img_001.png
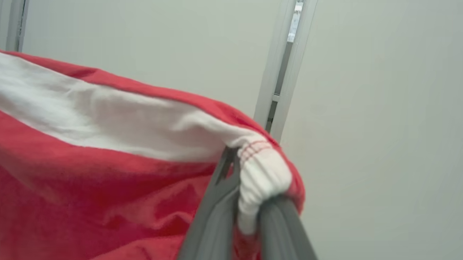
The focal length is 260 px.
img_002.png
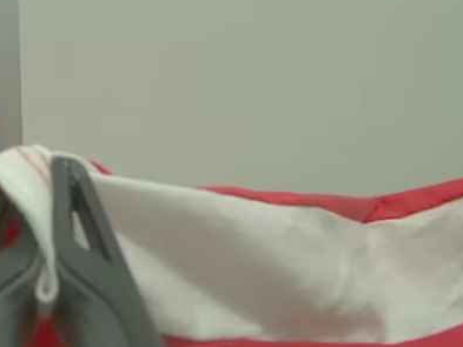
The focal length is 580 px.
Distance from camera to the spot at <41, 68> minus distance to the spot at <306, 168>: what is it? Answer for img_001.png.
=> -47.8 cm.
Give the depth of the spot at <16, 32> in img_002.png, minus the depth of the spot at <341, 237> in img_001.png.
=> -21.0 cm.
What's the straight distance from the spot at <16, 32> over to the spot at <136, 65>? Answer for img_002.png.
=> 12.3 cm.
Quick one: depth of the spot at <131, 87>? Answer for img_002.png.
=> 52.2 cm.
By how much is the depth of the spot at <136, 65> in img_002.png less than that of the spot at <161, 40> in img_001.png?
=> 17.6 cm.
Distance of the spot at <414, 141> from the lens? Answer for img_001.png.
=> 57.6 cm.
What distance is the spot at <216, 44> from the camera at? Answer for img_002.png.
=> 57.1 cm.
